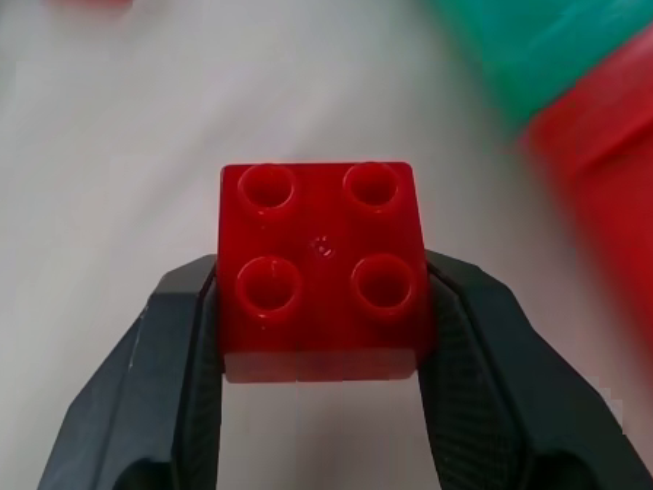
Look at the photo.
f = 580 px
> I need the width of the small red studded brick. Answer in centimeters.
3.1 centimeters.
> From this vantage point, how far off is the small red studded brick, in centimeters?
8.5 centimeters.
